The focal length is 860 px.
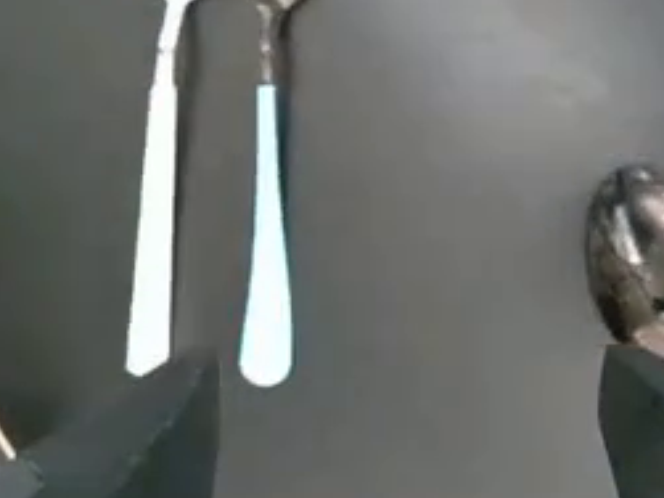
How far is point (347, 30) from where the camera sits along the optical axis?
26.5cm

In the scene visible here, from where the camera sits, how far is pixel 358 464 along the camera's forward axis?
0.282m

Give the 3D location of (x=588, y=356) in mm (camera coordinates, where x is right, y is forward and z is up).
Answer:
(73, 245, -31)

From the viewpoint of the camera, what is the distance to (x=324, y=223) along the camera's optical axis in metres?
0.277

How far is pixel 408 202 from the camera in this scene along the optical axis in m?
0.264

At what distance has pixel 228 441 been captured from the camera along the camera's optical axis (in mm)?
304

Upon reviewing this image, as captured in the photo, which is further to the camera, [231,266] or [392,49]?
[231,266]

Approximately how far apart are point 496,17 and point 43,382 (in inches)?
8.63

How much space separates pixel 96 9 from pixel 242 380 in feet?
0.460

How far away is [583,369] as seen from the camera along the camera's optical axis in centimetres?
24.6

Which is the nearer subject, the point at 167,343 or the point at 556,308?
the point at 556,308

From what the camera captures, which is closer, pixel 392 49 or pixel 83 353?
pixel 392 49

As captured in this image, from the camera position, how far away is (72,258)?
1.062 feet

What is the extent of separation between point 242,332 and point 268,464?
0.047m

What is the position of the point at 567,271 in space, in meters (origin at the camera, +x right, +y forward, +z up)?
(0.067, 0.245, -0.006)

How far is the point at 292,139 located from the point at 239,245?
4.1cm

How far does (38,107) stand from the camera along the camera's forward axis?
0.323m
